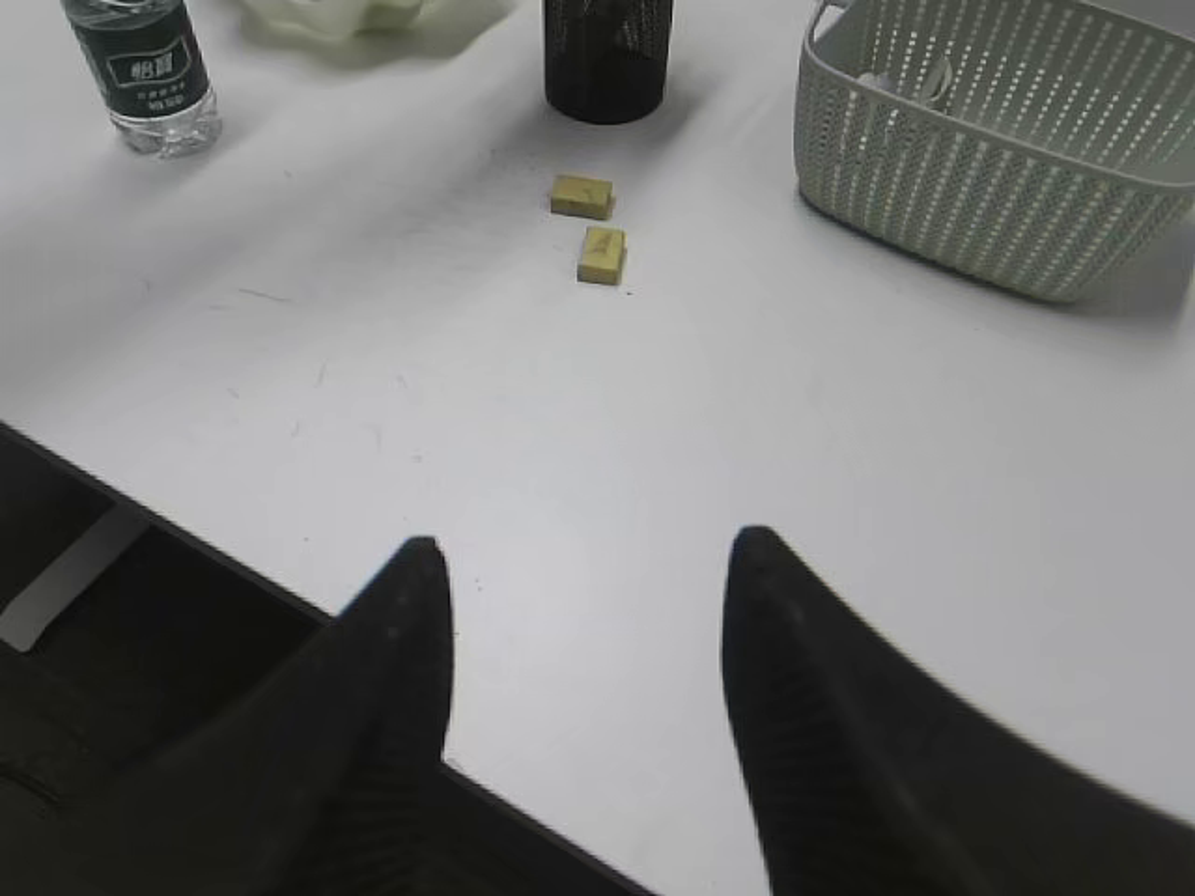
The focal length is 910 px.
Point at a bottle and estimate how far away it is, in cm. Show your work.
Pixel: (139, 45)
Edge pixels: (100, 86), (199, 53)
Size in pixels = √((199 − 100)² + (86 − 53)²) = 104 px
True size ≈ 5.4 cm
Distance = focal length × true size ÷ size in pixels = 910 × 5.4 ÷ 104 = 47.2 cm
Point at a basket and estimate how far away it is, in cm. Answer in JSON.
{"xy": [1001, 139], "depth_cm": 41.6}
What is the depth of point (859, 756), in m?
0.073
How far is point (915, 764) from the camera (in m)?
0.071
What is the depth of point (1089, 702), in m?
0.346
